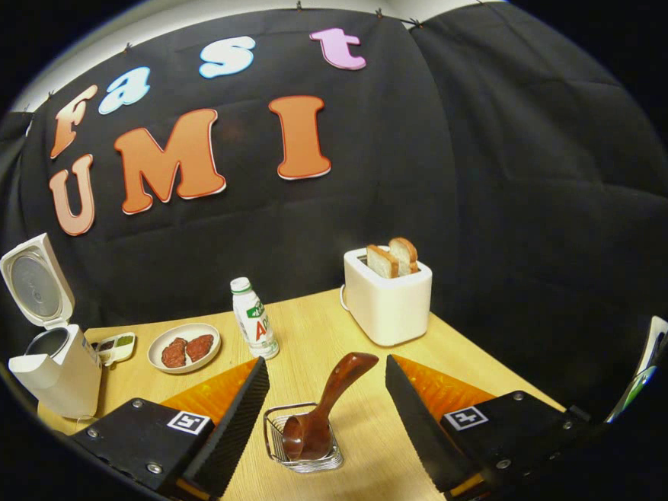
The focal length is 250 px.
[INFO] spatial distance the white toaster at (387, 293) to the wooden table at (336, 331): 19 centimeters
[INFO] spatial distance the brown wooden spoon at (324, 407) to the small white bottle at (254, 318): 26 centimeters
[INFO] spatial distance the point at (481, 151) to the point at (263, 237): 77 centimeters
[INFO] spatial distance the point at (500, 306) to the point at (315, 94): 98 centimeters
